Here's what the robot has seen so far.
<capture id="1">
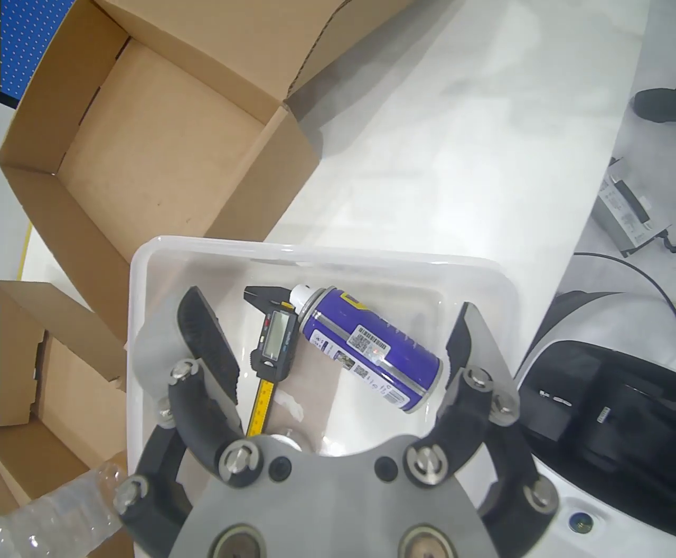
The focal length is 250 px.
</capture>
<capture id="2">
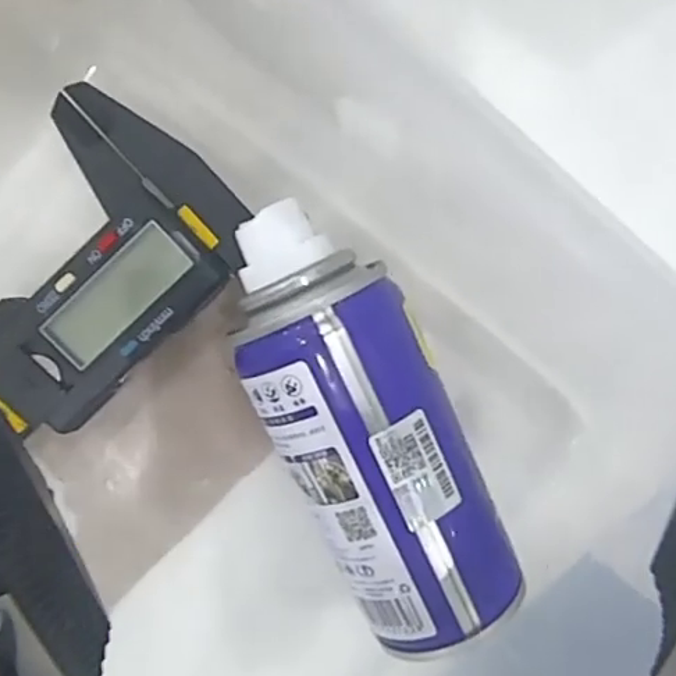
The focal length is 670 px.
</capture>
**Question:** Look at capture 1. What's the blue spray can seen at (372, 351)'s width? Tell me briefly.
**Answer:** Approximately 0.041 meters.

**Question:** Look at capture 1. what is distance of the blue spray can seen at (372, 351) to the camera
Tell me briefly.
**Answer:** Somewhere near 0.157 meters.

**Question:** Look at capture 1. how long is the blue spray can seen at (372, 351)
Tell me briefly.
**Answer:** Maybe 0.115 meters.

